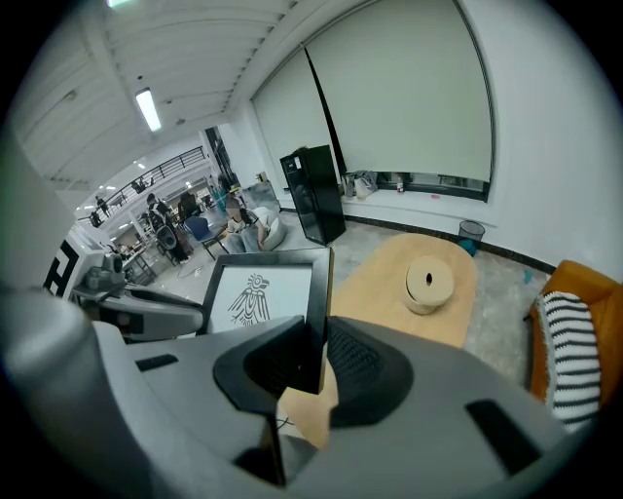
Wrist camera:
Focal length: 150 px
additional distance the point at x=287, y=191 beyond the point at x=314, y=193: 1.8 m
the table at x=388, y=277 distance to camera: 0.6 m
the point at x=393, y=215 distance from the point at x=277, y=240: 1.5 m
